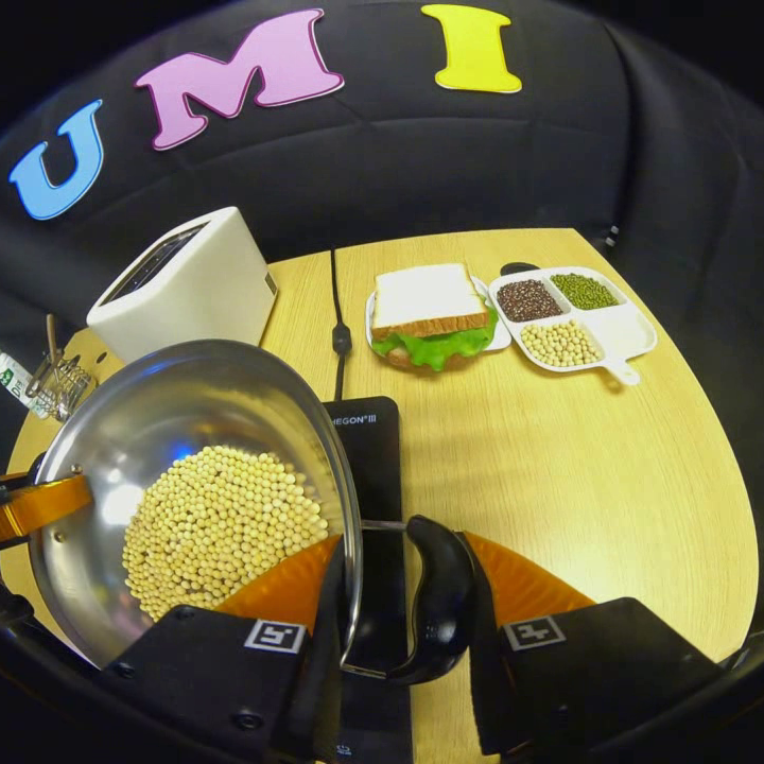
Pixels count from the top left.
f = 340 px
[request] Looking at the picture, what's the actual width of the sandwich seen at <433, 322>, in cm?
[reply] 10.7 centimetres
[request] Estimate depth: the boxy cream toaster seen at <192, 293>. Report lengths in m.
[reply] 0.251 metres
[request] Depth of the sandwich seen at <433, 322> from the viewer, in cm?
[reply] 27.5 centimetres
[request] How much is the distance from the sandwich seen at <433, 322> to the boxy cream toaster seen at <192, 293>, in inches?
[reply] 8.4 inches
